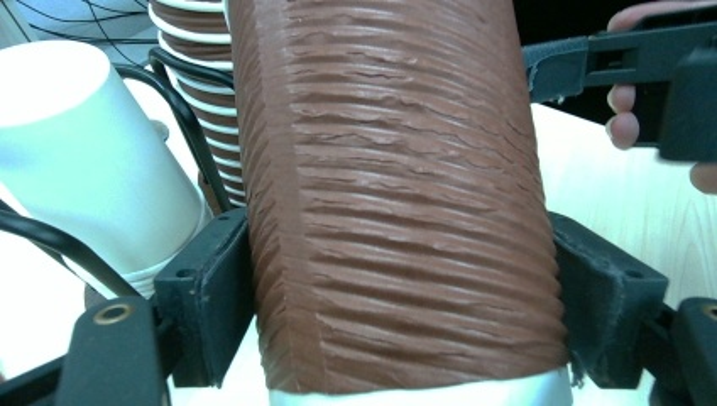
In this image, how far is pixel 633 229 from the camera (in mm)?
291

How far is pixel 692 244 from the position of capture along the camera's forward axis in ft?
0.933

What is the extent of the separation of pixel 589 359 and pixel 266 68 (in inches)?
3.42

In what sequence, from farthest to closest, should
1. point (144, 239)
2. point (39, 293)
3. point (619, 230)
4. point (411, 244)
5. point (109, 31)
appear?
point (109, 31), point (619, 230), point (39, 293), point (144, 239), point (411, 244)

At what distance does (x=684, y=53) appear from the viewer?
0.145 metres

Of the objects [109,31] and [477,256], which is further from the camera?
[109,31]

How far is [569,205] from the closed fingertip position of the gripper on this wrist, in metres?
0.250

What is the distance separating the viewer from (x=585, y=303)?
0.074 meters

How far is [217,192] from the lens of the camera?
7.80 inches

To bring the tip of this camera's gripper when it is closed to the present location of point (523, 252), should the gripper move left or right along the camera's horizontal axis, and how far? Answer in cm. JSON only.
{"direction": "right", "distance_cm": 2.0}

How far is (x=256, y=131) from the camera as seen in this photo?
2.83 inches

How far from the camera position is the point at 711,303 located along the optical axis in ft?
0.205

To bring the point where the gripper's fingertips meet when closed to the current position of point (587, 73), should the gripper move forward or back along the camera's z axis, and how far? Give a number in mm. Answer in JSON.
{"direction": "forward", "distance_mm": 46}

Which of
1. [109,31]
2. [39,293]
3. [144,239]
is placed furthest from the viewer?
[109,31]

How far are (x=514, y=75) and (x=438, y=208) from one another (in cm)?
3.6

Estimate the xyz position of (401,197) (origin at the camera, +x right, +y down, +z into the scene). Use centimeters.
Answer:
(0.7, -0.1, 6.1)

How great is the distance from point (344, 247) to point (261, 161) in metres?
0.025

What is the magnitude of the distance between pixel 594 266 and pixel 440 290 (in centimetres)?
3.5

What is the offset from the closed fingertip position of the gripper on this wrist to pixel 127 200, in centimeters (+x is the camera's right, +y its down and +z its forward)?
(-10.9, -0.9, 4.3)

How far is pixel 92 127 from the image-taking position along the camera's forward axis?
13.3cm

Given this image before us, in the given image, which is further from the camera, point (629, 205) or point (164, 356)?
point (629, 205)

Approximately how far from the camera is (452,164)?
0.064 meters

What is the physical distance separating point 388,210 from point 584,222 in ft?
0.956

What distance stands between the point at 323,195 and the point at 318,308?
1.9 cm

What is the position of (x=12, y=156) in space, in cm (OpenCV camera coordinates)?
(-11.9, -1.6, 12.5)

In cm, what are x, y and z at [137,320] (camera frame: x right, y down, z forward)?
(-3.8, 2.0, 6.3)

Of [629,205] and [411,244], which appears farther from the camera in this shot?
[629,205]
